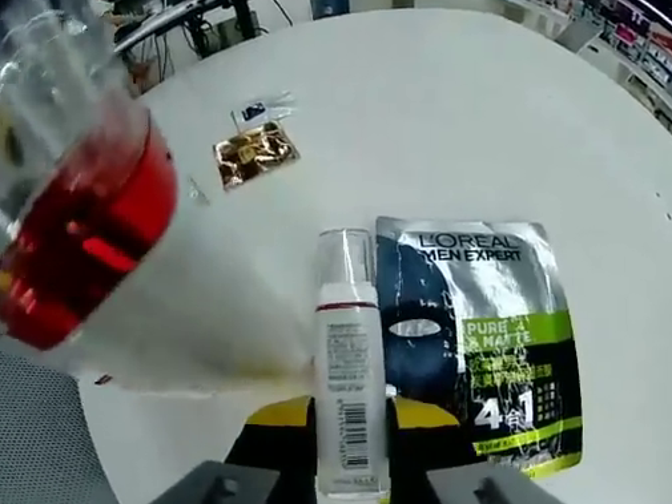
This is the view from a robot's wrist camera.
The z-distance from the camera to the spot at (528, 224) is 0.16 m.
The camera sees the spot at (367, 128) at a depth of 0.22 m.
The spot at (268, 329) is at a depth of 0.14 m.
In the comparison between the spot at (458, 418) and the spot at (241, 116), the closer to the camera is the spot at (458, 418).
